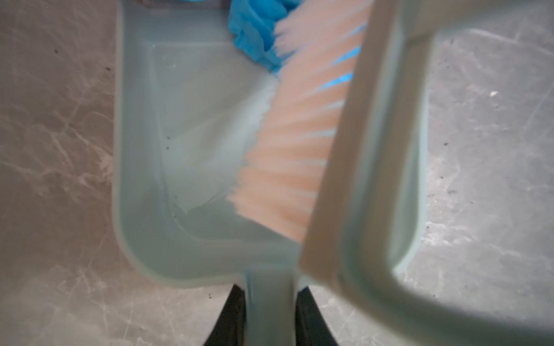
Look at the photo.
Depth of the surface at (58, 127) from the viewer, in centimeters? 10 centimeters.
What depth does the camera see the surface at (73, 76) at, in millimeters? 98 millimeters.
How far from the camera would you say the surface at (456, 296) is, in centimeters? 12 centimeters.
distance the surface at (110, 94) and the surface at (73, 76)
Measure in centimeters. 2 centimeters.
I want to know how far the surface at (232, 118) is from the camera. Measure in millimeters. 99 millimeters.
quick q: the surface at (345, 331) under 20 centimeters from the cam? Yes.
